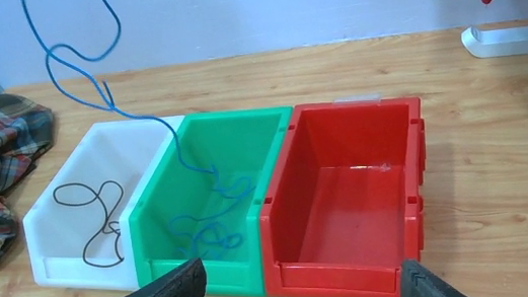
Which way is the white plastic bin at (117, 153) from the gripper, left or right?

left

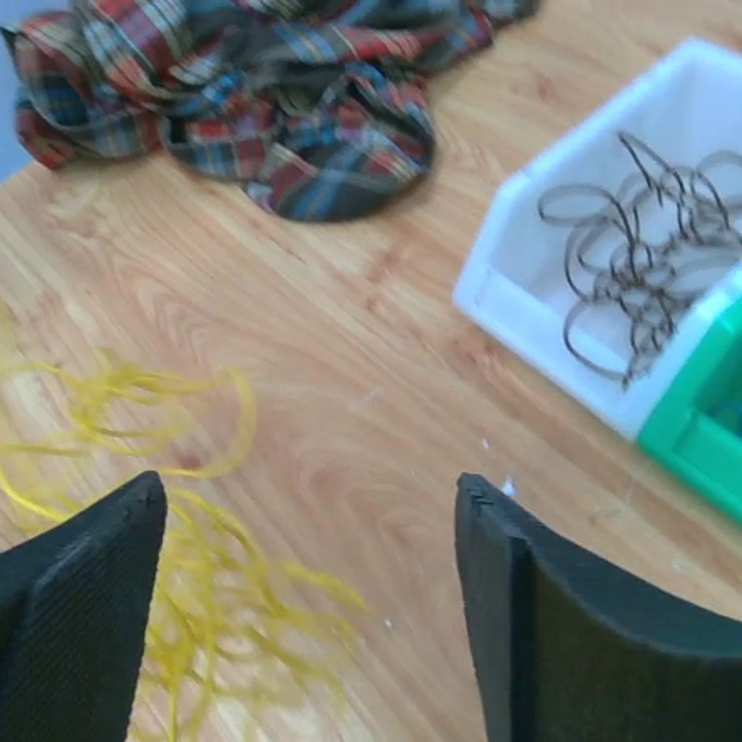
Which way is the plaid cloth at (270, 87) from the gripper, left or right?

left

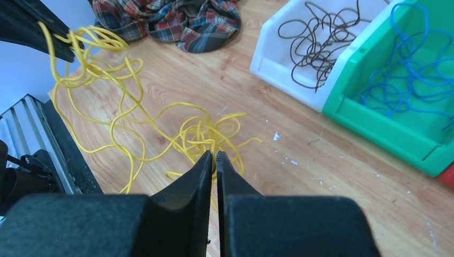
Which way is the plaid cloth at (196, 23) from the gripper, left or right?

left

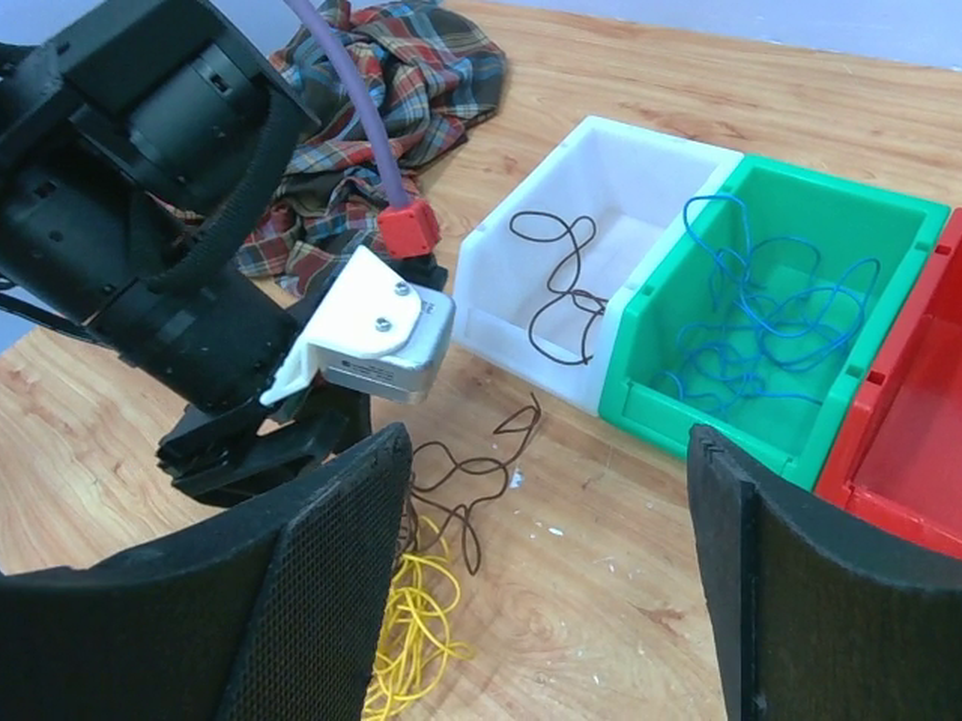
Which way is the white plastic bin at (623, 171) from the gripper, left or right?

right

